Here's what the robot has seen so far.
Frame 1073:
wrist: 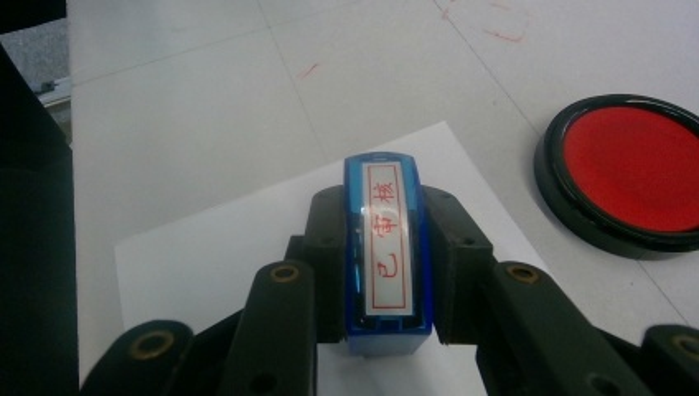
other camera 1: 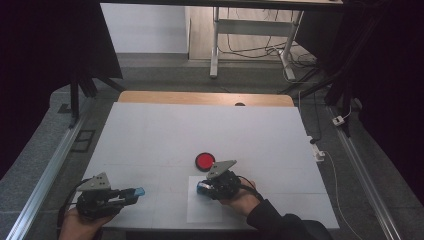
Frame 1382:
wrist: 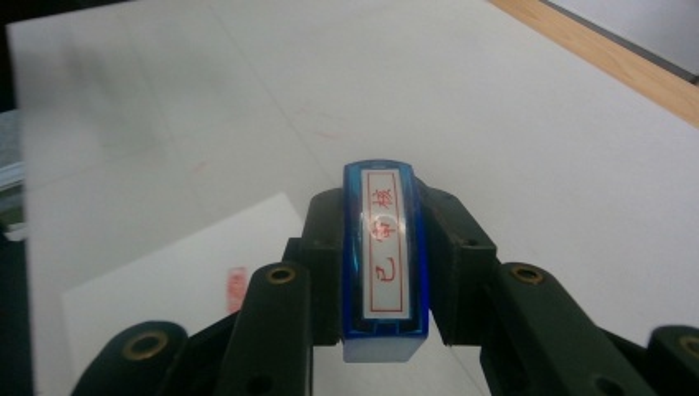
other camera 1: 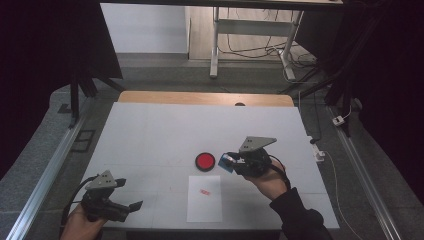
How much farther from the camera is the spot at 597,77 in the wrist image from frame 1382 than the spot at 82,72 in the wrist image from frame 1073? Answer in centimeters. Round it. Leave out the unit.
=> 16
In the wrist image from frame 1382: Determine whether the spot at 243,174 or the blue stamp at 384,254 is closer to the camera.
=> blue stamp at 384,254
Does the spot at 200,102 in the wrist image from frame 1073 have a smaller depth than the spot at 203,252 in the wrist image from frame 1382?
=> Yes.
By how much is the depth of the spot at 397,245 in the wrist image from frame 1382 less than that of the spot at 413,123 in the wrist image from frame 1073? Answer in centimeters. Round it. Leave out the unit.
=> 8
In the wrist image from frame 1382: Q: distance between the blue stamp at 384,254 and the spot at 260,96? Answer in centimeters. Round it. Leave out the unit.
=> 28
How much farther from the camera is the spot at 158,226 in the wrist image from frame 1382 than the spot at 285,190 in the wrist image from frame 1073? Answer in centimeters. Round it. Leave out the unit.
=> 9
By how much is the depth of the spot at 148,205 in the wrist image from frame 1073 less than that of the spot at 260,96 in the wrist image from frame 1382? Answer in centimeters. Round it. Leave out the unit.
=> 17
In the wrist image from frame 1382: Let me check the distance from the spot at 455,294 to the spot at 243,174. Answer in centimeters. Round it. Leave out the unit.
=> 22
